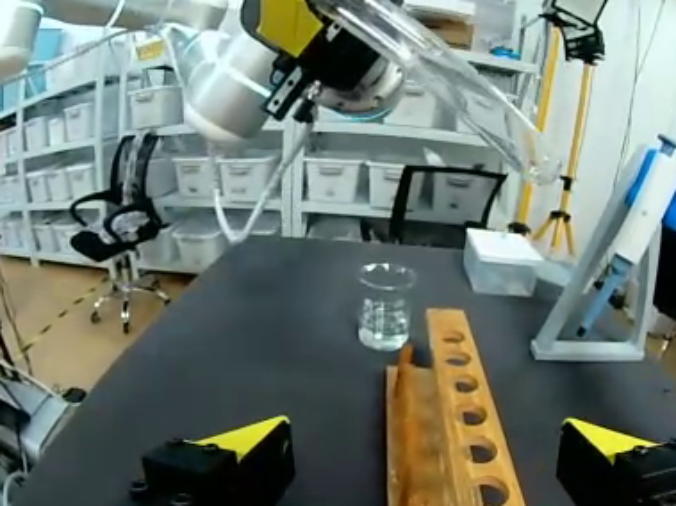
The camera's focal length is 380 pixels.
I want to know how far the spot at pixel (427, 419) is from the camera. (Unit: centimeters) ~28.7 centimeters
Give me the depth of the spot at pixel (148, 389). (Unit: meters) ~0.342 meters
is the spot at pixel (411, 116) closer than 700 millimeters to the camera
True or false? False
